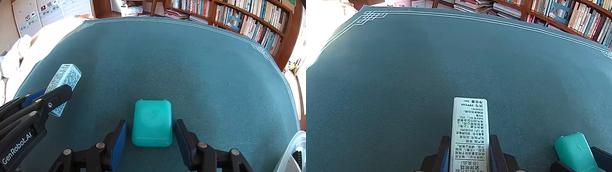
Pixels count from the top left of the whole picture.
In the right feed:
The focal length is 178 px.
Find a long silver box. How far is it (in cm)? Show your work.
Location: (470, 142)
Opposite edges: (451, 141), (489, 143)
Size in the image = √((489 − 451)² + (143 − 141)²) = 38 px
Real size ≈ 2.3 cm
Distance from the camera = focal length × real size ÷ size in the image = 178 × 2.3 ÷ 38 = 10.8 cm
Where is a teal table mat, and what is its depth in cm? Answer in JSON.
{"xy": [413, 81], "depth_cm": 20.9}
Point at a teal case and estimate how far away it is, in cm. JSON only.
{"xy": [576, 158], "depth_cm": 13.9}
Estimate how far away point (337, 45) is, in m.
0.252
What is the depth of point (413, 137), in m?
0.156
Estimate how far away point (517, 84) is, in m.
0.228
